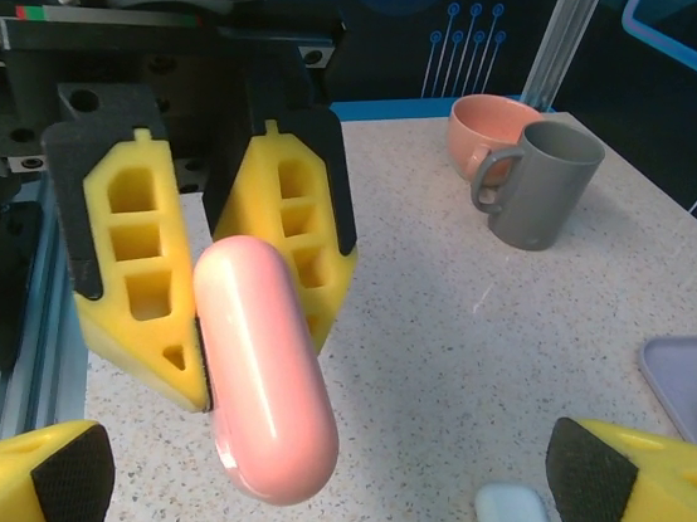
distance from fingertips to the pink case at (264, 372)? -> 1.9 centimetres
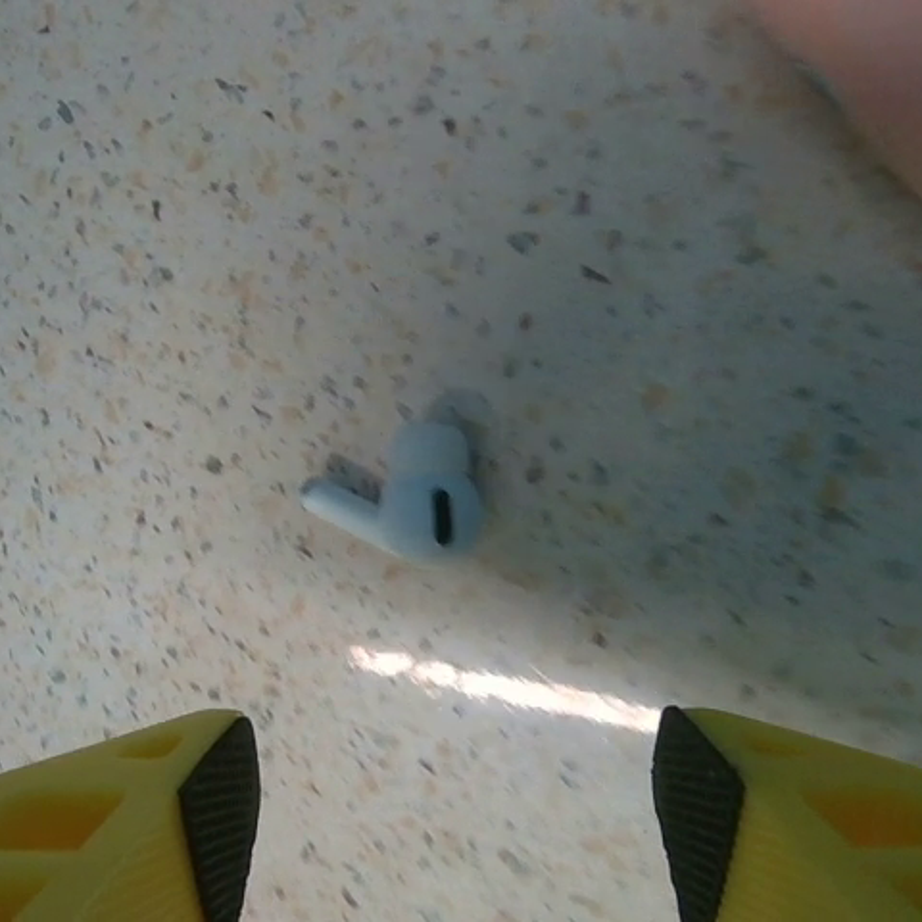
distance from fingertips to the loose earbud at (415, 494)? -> 3.6 centimetres
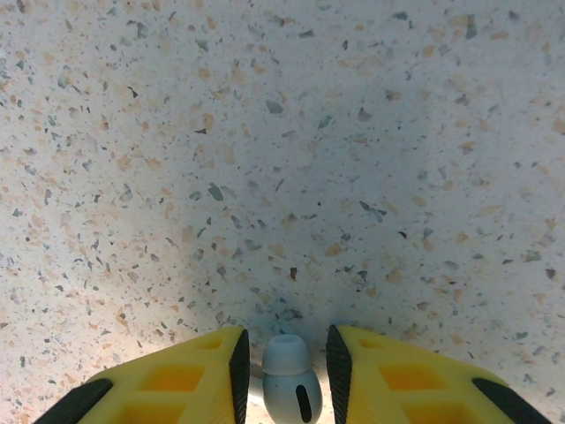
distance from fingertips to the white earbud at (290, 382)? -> 1.1 centimetres
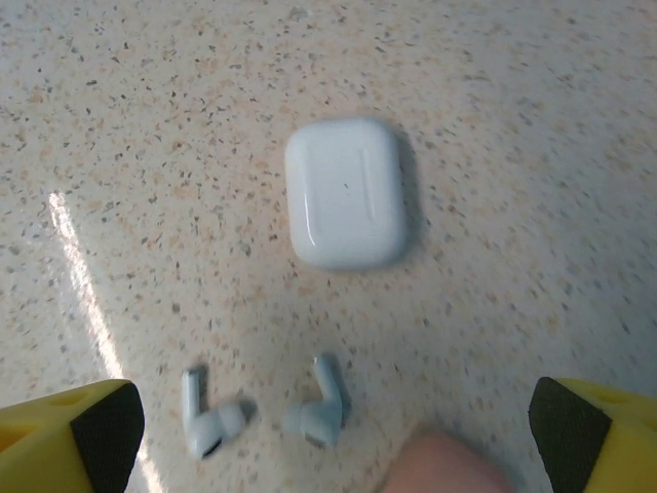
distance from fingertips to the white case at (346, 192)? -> 7.8 centimetres
